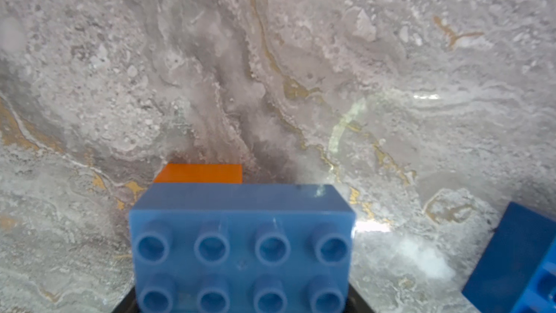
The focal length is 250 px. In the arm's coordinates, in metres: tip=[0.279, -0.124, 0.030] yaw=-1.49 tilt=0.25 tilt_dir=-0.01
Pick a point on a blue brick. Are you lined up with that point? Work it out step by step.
Blue brick: pixel (243, 251)
Where the gripper would land: (242, 284)
Gap right in the image ≈ 0.000 m
Gap up in the image ≈ 0.027 m
Image right, in the arm's axes = (cos(yaw), sin(yaw)) = (cos(-1.49), sin(-1.49)) = (0.081, -0.997)
Image up, in the arm's axes = (-sin(yaw), cos(yaw)) = (0.997, 0.081)
Move = gap right × image right + gap up × image up = 0.000 × (0.081, -0.997) + 0.027 × (0.997, 0.081) = (0.027, 0.002) m
New position = tip + move = (0.279, -0.124) + (0.027, 0.002) = (0.306, -0.122) m
Distance to move = √(0.027² + 0.002²) = 0.027 m
Lined up (within 0.02 m)? 0.027 ≥ 0.02, so no
